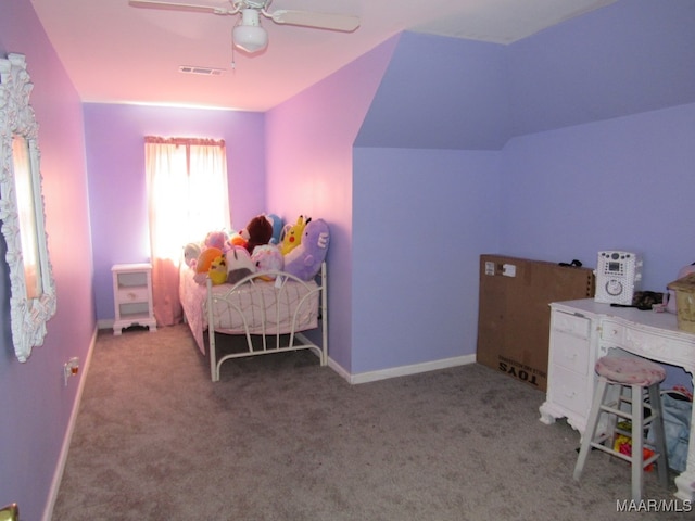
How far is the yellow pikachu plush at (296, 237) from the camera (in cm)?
400.0
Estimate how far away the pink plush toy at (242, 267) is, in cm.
385.5
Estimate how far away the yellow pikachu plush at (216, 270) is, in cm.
384.8
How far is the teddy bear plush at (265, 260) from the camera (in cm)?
382.8
